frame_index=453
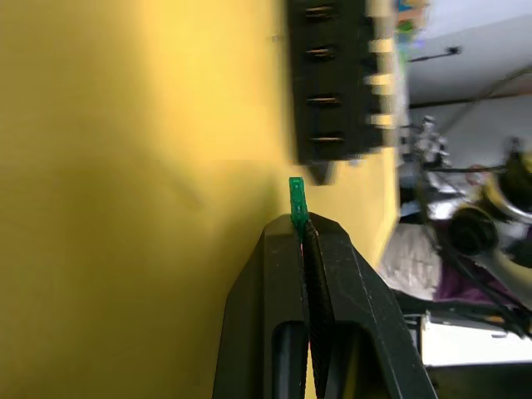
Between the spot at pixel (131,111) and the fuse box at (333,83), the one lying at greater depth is the fuse box at (333,83).
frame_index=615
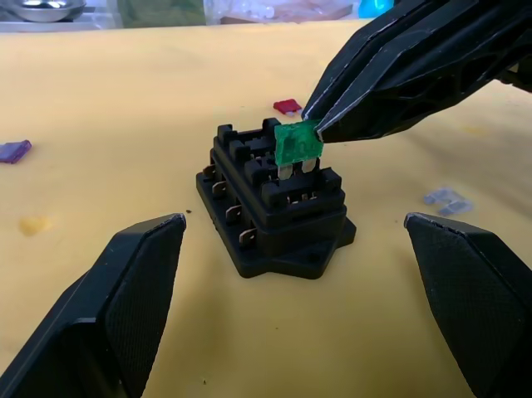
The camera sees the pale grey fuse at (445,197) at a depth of 17 centimetres.
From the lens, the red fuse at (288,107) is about 24 centimetres away.
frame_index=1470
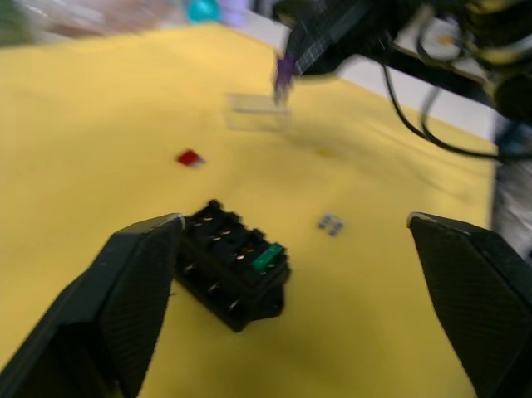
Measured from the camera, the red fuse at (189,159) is 28 centimetres away.
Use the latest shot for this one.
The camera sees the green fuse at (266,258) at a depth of 17 centimetres.
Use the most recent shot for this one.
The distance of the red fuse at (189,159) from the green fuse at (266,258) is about 14 centimetres.
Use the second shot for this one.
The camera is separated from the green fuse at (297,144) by 10 centimetres.
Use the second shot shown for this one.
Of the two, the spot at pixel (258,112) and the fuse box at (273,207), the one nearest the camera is the fuse box at (273,207).
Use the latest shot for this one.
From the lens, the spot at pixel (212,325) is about 17 centimetres away.
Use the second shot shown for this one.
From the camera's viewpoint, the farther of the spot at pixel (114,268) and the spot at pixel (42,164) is the spot at pixel (42,164).
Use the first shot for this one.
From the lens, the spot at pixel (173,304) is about 7 centimetres away.
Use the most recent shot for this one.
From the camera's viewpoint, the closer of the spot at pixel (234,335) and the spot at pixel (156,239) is the spot at pixel (156,239).
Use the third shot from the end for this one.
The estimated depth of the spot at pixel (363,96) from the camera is 12 centimetres.
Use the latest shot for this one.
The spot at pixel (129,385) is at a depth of 7 centimetres.
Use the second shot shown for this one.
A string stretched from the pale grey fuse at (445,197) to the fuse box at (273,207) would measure 11 centimetres.
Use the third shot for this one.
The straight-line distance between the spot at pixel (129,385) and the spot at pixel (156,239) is 3 centimetres.
